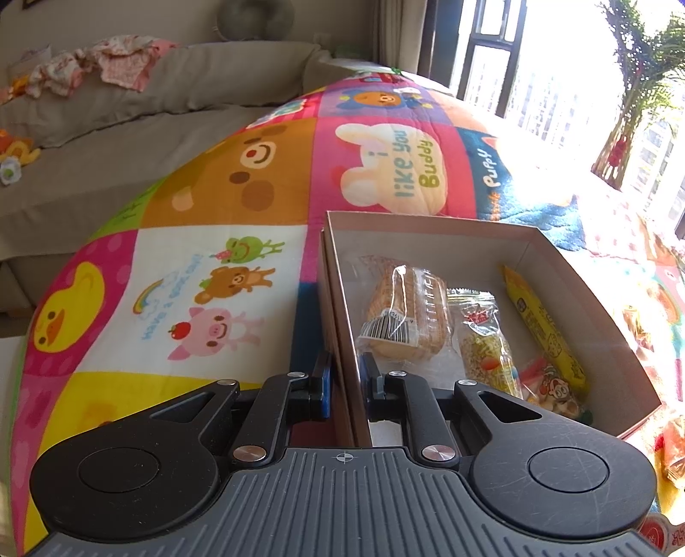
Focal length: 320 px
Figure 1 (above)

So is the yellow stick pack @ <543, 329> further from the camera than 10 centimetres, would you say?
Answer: yep
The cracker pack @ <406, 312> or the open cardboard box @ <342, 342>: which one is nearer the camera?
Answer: the open cardboard box
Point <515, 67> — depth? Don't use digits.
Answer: two hundred nine centimetres
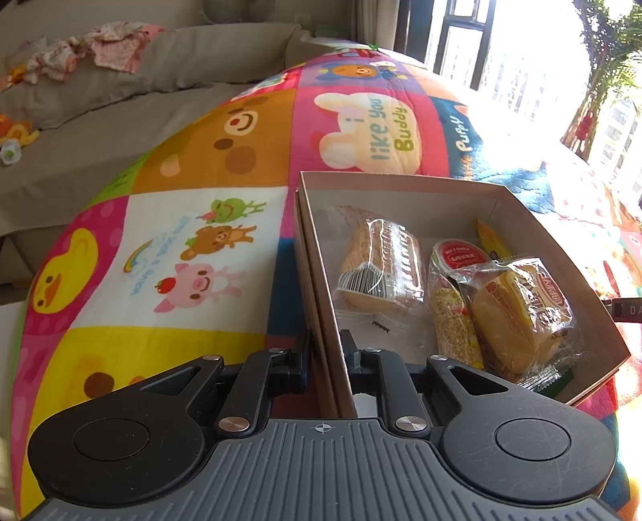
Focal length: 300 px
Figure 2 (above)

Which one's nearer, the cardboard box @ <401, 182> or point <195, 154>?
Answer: the cardboard box @ <401, 182>
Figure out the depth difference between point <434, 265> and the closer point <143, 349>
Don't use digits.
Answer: three centimetres
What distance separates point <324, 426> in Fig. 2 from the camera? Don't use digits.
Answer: six centimetres
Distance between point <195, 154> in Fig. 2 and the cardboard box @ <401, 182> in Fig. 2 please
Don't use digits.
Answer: twenty-four centimetres
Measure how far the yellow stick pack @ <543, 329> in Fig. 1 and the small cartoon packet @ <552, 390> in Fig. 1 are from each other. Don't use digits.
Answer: six centimetres
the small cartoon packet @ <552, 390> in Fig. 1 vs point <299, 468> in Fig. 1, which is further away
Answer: the small cartoon packet @ <552, 390> in Fig. 1
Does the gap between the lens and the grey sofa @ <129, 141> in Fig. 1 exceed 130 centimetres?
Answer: nope
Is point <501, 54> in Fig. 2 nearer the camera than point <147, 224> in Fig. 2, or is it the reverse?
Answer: point <147, 224> in Fig. 2
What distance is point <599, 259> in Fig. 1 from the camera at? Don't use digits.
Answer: thirty-six centimetres
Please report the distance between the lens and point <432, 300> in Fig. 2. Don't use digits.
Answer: nineteen centimetres
